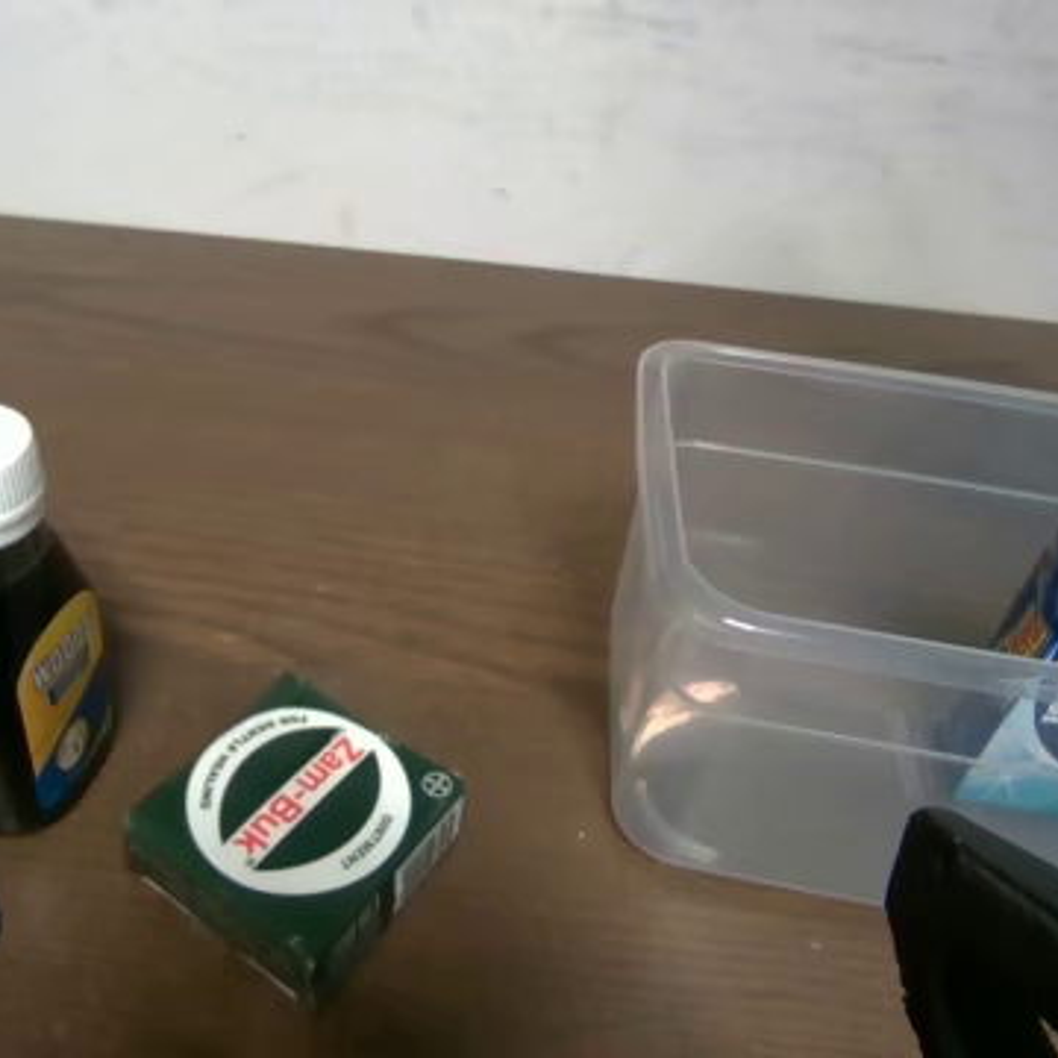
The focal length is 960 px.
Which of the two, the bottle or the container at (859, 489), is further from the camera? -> The container
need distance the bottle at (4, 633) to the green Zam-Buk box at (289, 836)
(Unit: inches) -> Approximately 3.2in
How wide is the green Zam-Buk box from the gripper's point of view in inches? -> Approximately 2.5in
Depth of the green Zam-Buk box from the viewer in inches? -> Approximately 9.1in
